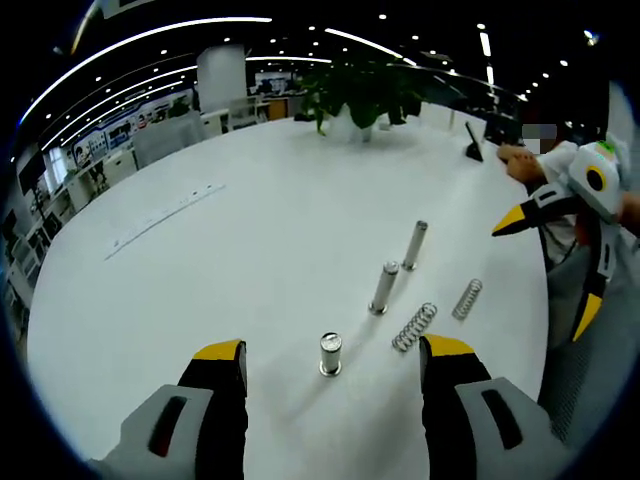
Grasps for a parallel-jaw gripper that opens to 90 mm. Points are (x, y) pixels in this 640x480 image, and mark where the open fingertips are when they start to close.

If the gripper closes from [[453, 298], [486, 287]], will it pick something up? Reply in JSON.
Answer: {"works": false, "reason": "slips"}

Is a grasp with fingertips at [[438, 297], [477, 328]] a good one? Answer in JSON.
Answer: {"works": false, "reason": "slips"}

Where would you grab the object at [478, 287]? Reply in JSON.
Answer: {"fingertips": [[450, 290], [484, 309]]}

